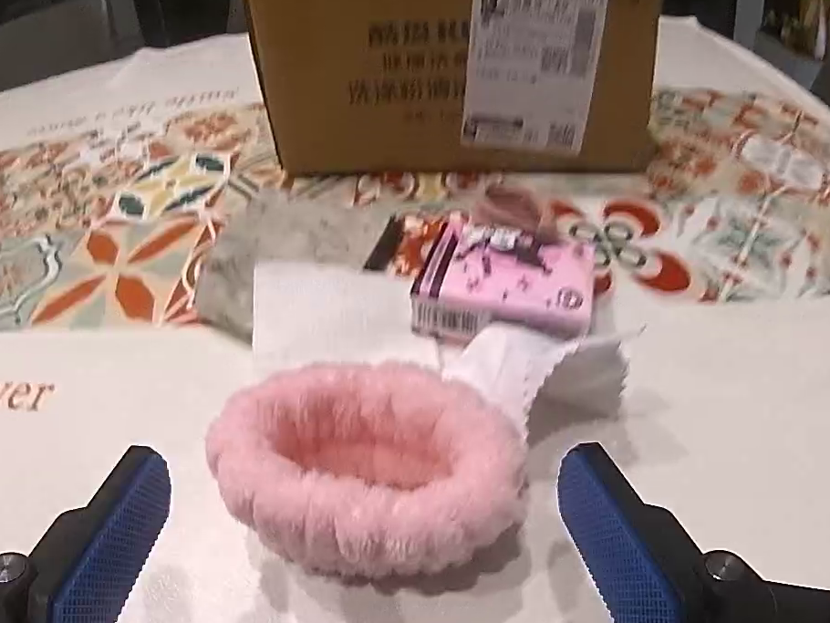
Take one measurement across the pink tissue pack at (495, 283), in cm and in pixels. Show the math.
Physical span ≈ 7.1 cm
Opposite edges: (416, 276), (593, 293)
Span in pixels = √((593 - 416)² + (293 - 276)²) = 178 px
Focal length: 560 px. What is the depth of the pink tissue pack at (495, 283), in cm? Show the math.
Distance = focal length × physical span / span in pixels = 560 × 7.1 / 178 = 22.3 cm
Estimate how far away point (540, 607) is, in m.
0.146
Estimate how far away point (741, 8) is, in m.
2.003
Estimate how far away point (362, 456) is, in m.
0.162
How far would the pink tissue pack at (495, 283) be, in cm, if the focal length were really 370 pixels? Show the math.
Distance = focal length × physical span / span in pixels = 370 × 7.1 / 178 = 14.8 cm
